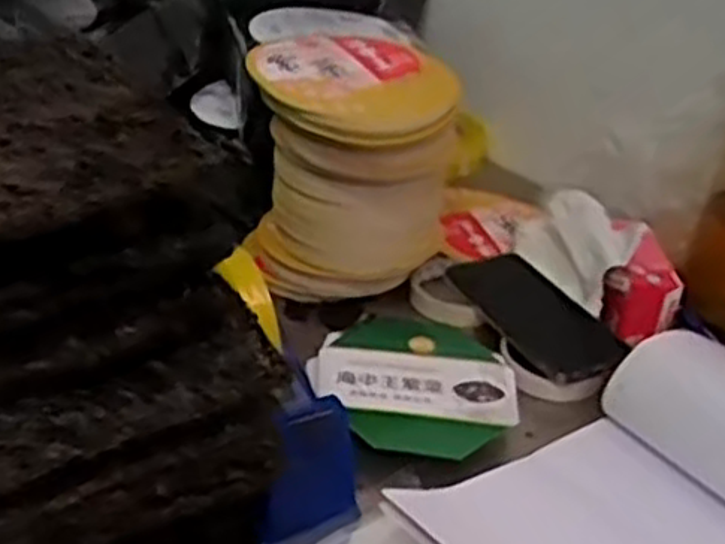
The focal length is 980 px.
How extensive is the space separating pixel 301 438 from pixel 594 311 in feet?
1.037

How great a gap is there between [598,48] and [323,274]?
0.367 metres

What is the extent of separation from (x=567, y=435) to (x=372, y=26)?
440 mm

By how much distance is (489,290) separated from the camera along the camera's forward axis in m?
0.888

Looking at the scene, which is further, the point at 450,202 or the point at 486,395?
the point at 450,202

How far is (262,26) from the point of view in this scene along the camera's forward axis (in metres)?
0.914

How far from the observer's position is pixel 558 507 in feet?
2.052

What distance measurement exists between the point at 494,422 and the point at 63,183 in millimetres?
362

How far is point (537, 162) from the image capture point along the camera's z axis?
1.045 m

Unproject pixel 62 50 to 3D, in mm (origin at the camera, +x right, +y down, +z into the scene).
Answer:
(-167, -124, 534)

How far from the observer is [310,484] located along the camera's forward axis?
1.888 feet

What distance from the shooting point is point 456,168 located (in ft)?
3.411

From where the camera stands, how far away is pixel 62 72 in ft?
1.679

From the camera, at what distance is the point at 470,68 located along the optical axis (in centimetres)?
113.6

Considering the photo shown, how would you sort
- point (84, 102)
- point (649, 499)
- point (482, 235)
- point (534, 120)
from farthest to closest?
point (534, 120), point (482, 235), point (649, 499), point (84, 102)

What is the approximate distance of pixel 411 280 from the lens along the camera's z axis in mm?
841

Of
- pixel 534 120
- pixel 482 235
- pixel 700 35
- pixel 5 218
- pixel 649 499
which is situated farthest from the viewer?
pixel 534 120

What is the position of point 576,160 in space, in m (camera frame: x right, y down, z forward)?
(0.208, -0.109, 0.981)

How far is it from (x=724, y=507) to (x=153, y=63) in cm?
62.4

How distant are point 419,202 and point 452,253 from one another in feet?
0.419

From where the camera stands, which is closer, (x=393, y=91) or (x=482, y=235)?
(x=393, y=91)

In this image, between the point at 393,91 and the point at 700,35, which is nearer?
the point at 393,91

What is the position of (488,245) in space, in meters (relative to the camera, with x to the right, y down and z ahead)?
(0.114, -0.024, 0.908)
